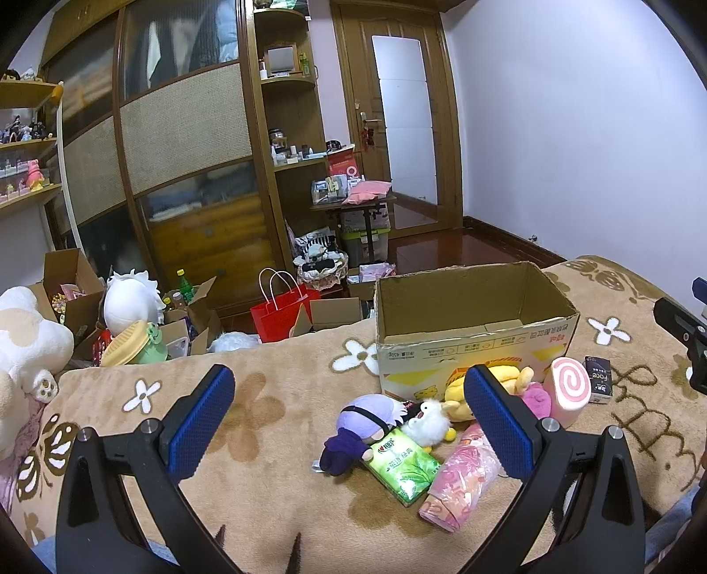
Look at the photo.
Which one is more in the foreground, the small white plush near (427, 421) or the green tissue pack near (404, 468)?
The green tissue pack

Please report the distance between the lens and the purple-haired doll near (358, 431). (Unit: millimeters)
About 242 millimeters

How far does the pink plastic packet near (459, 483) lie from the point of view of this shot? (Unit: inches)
About 7.1 inches

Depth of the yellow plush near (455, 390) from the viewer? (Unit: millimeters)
About 244 millimeters

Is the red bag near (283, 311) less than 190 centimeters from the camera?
Yes

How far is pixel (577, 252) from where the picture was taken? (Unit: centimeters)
About 114.6 centimeters

